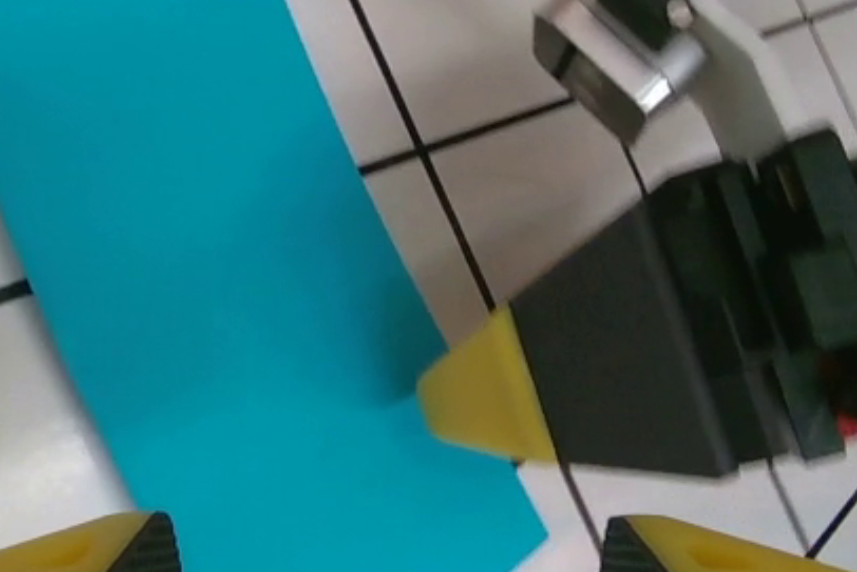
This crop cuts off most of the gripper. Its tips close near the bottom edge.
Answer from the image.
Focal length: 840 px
How far does the camera sit from the thin cyan-blue paper sheet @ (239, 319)?
a: 36.5 centimeters b: 21.6 centimeters c: 61.7 centimeters
-> b
How far should the hand move laterally to line up with the thin cyan-blue paper sheet?
a: 3.8 centimeters right b: 3.8 centimeters left
-> b
